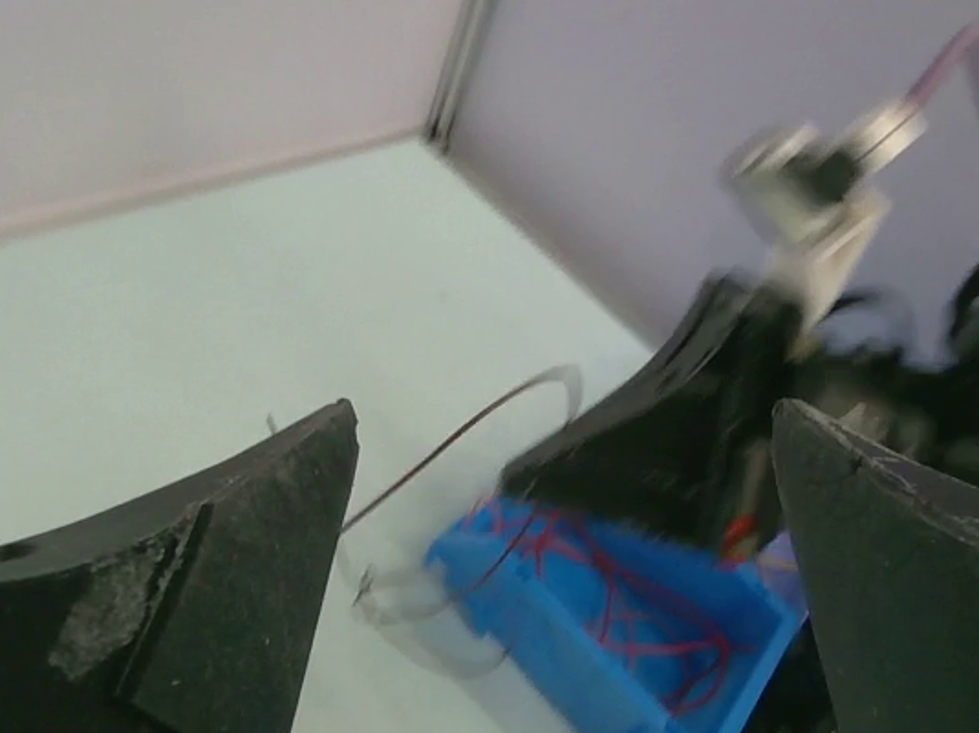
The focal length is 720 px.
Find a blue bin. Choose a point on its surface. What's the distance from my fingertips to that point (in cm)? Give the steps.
Where the fingertips would meet: pixel (561, 419), depth ≈ 14.9 cm
Blue bin: pixel (546, 613), depth ≈ 47.9 cm
Forward = object depth − fingertip depth = 47.9 − 14.9 = 33.0 cm
Right of the fingertips ≈ -1.4 cm
Down from the fingertips ≈ 17.0 cm
Distance = √(forward² + right² + down²) = √(33.0² + (-1.4)² + 17.0²) = 37.1 cm
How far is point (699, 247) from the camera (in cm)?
86.5
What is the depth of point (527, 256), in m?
0.887
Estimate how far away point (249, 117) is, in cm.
76.4
